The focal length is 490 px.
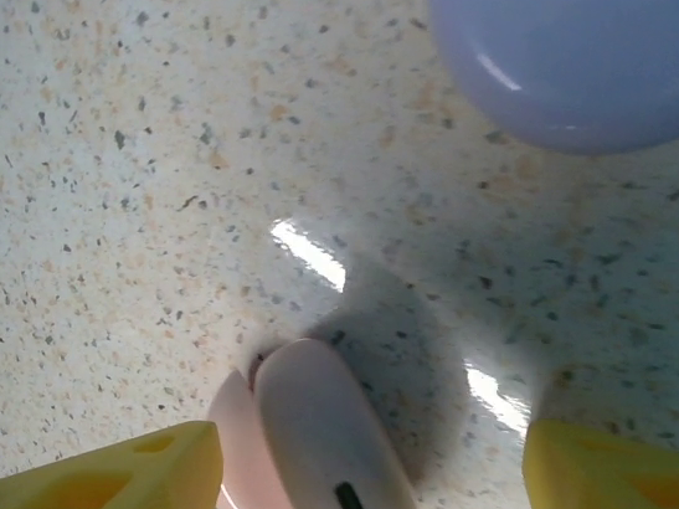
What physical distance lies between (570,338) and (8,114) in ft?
0.505

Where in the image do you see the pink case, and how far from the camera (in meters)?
(313, 458), 0.083 meters

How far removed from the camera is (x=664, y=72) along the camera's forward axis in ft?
0.183

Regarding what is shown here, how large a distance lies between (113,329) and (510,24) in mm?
129

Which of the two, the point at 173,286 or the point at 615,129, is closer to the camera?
the point at 615,129

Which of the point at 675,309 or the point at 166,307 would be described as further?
the point at 166,307

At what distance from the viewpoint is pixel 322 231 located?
0.104 meters

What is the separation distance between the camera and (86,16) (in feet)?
0.389

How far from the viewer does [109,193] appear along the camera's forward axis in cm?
12.9

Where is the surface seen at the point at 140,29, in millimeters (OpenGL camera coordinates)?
(-45, 51, -112)

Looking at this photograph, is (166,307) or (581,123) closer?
(581,123)

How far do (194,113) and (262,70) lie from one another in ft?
0.068

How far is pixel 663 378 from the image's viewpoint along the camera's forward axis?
0.081 m

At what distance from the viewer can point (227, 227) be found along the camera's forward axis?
11.5 cm

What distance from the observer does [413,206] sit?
94 millimetres

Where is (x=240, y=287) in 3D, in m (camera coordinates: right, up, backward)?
(-0.024, -0.008, -0.118)

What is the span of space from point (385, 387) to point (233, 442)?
36 millimetres

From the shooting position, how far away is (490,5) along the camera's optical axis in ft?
0.205
